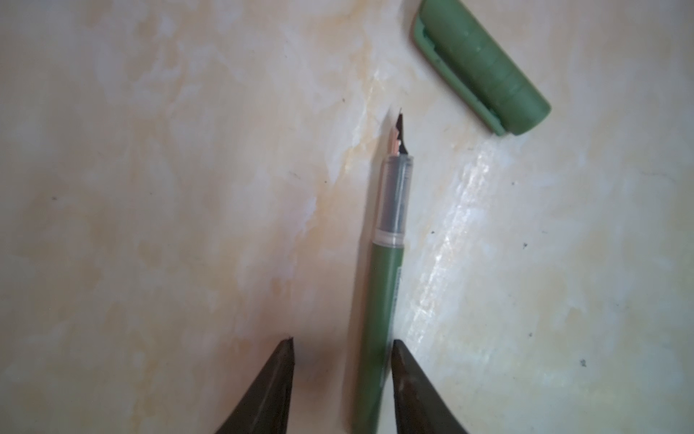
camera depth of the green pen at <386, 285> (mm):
91
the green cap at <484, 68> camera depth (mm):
84
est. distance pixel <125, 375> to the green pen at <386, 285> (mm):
110
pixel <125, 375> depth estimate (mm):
98
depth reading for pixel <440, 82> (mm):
94
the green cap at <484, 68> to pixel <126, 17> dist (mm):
130
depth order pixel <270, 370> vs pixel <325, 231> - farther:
pixel <325, 231>
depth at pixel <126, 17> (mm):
89
